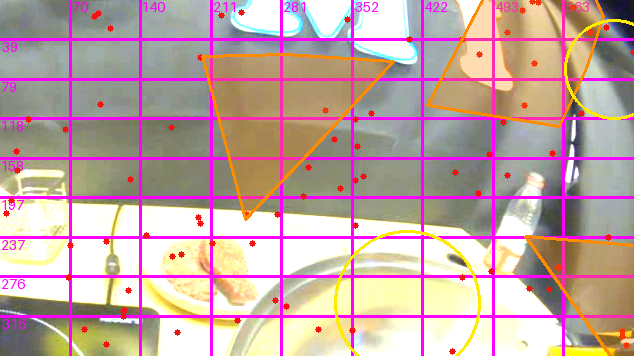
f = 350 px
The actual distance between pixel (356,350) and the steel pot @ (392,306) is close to 0.051 meters.
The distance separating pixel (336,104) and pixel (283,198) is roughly 0.233 meters.
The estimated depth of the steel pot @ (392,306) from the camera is 0.266 meters.
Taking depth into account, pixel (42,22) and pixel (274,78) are 0.419 meters apart.
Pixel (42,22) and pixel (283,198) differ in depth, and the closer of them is pixel (42,22).
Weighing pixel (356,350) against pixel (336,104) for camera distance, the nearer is pixel (356,350).
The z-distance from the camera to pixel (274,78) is 0.578 meters.
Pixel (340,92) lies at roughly 0.630 meters from the camera.
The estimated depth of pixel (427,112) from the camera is 0.697 meters.
